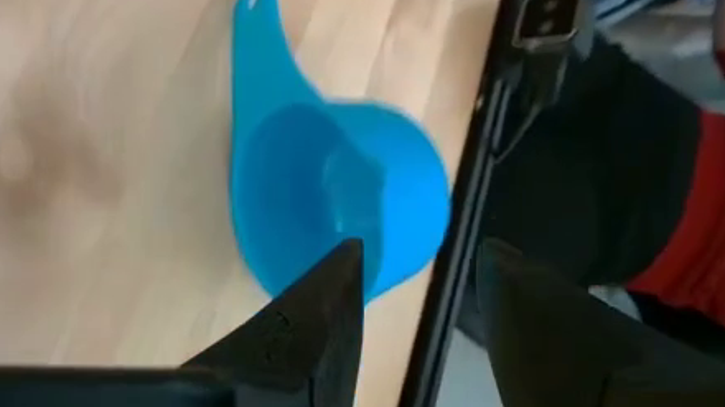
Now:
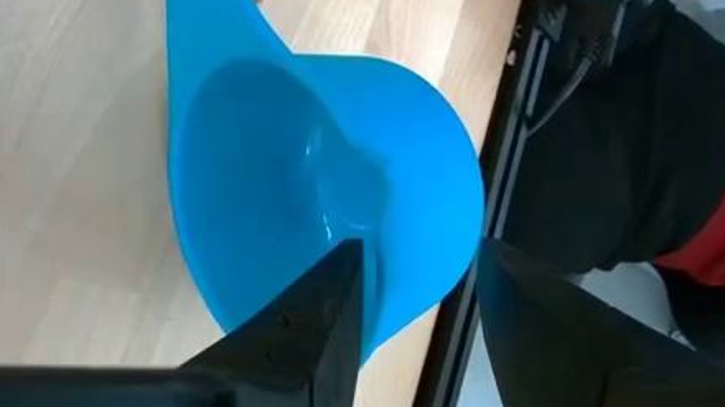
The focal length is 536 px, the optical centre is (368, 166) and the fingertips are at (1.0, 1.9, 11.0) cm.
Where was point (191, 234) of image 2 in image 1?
[247, 229]
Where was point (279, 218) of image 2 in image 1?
[306, 215]
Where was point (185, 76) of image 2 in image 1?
[246, 117]
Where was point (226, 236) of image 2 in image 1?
[270, 228]
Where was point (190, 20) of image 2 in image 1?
[248, 78]
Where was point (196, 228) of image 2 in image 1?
[250, 224]
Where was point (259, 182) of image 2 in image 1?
[293, 189]
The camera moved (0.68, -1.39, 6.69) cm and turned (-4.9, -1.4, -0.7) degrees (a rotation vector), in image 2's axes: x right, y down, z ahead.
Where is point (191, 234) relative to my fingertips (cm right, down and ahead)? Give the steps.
Match in image 1: (247, 229)
Lens distortion: small
With the camera's turn undone = (247, 229) rotated by (4.9, 1.4, 0.7) degrees = (261, 181)
Disparity in x = 261 - 191 = 70 px
Pixels from centre = 261 - 368 = -107 px
Depth = (focal length · move right - pixels from centre · move ahead) / disparity = (536 · 0.68 - (-107) · 6.69) / 70 = (364.48 - (-715.83)) / 70 = 1080.31 / 70 = 15.4 cm
Right of the camera = (x - centre x) · depth / focal length = (191 - 368) · 15.4 / 536 = -5.1 cm
Down from the camera = (y - centre y) · depth / focal length = (234 - 166) · 15.4 / 536 = 2.0 cm
From the fingertips = (right, down, depth) - fingertips = (-5.1, 2.0, 15.4) - (1.0, 1.9, 11.0) = (-6.1, 0.1, 4.4) cm
If I closed now, would that point be between the fingertips? no
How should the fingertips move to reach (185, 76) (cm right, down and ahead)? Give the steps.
Match in image 1: (246, 117)
Lens distortion: small
With the camera's turn undone = (246, 117) rotated by (4.9, 1.4, 0.7) degrees = (259, 69)
Disparity in x = 259 - 185 = 74 px
Pixels from centre = 259 - 368 = -109 px
Depth = (focal length · move right - pixels from centre · move ahead) / disparity = (536 · 0.68 - (-109) · 6.69) / 74 = (364.48 - (-729.21)) / 74 = 1093.69 / 74 = 14.8 cm
Right of the camera = (x - centre x) · depth / focal length = (185 - 368) · 14.8 / 536 = -5.1 cm
Down from the camera = (y - centre y) · depth / focal length = (76 - 166) · 14.8 / 536 = -2.5 cm
From the fingertips = (right, down, depth) - fingertips = (-5.1, -2.5, 14.8) - (1.0, 1.9, 11.0) = (-6.1, -4.4, 3.8) cm
If I closed now, would that point be between the fingertips? no
